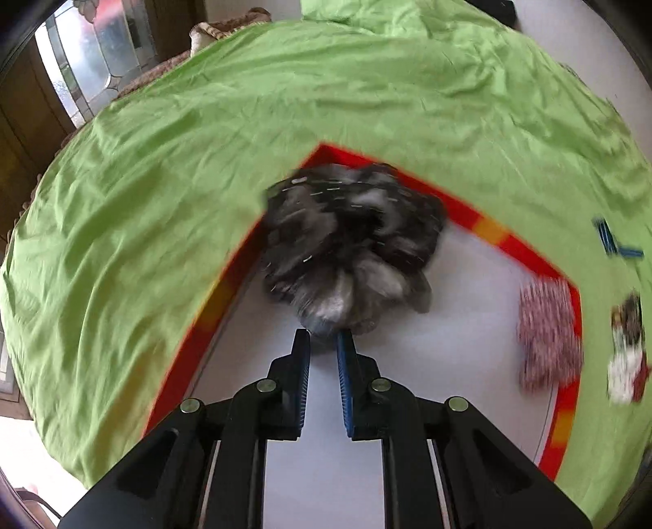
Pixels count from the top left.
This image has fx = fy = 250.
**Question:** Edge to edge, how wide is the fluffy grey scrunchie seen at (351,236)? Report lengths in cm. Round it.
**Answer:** 8

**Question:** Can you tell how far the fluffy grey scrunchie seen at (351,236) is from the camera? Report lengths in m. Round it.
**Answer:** 0.11

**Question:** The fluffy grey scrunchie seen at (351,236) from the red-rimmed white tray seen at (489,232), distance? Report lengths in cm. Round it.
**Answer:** 12

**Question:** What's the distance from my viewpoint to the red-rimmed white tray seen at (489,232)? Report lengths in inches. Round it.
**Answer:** 6

